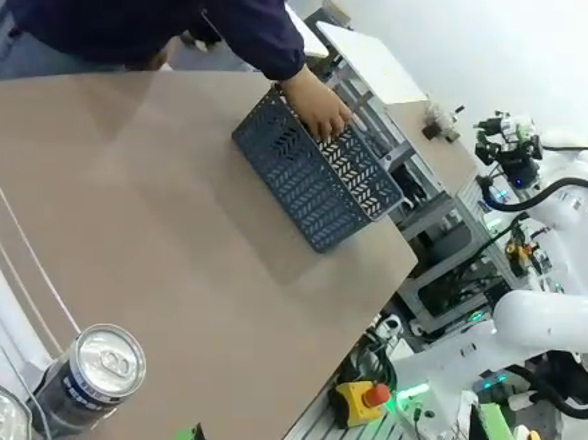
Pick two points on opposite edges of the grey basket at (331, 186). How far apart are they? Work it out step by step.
Actual span: about 28.6 cm
Edges: (265, 96), (362, 227)
Span in the image = sqrt((362 - 265)^2 + (227 - 96)^2) = 163 px
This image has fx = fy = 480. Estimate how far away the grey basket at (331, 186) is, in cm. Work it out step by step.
Depth = focal length * actual span / span in the image = 480 * 28.6 / 163 = 84.2 cm
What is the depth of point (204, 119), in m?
0.810
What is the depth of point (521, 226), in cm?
298.7
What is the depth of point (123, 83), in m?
0.688
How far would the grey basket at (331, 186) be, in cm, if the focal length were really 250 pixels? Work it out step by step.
Depth = focal length * actual span / span in the image = 250 * 28.6 / 163 = 43.9 cm
